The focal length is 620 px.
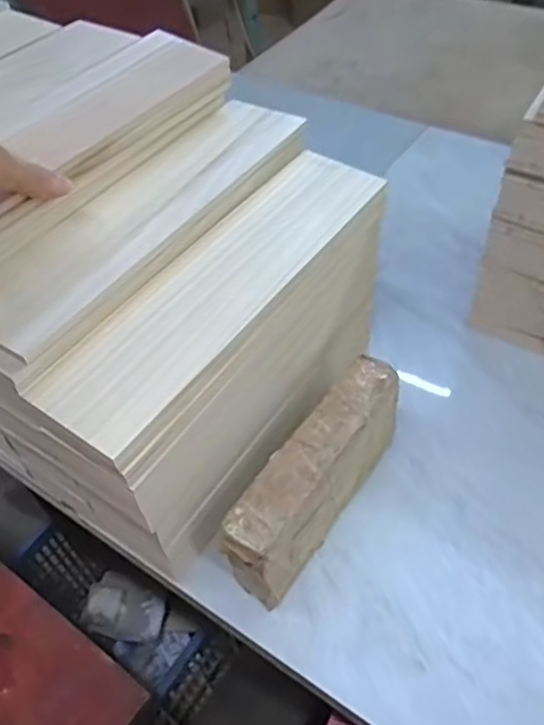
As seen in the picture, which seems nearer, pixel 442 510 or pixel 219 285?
pixel 219 285

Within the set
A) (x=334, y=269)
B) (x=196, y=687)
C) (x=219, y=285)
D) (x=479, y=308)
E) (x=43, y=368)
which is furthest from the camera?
(x=196, y=687)

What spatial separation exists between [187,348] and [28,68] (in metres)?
0.335

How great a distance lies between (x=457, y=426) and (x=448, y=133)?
20.82 inches

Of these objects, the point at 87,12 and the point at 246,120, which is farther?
the point at 87,12

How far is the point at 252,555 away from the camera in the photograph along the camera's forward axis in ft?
1.463

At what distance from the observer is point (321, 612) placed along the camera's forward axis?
1.664 feet

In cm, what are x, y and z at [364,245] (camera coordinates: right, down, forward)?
(8.4, -10.6, 56.4)

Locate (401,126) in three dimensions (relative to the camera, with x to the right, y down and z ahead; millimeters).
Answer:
(201, -366, 967)

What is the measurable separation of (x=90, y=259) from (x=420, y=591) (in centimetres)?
38.0

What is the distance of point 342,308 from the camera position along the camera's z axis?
576mm

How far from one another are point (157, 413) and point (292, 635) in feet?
0.755

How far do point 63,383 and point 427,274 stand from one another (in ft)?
1.621

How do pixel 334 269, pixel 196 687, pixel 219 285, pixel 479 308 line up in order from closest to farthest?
pixel 219 285, pixel 334 269, pixel 479 308, pixel 196 687

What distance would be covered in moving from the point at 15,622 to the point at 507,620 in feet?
1.935

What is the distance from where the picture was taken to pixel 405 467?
0.589m

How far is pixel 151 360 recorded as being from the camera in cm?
42.4

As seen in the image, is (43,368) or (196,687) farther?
(196,687)

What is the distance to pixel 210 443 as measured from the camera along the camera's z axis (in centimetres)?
48.0

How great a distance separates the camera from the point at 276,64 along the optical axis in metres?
1.387

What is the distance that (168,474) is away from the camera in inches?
17.24

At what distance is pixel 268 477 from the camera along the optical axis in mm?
480

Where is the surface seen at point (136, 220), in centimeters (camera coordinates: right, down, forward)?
(-10.9, -11.4, 50.1)
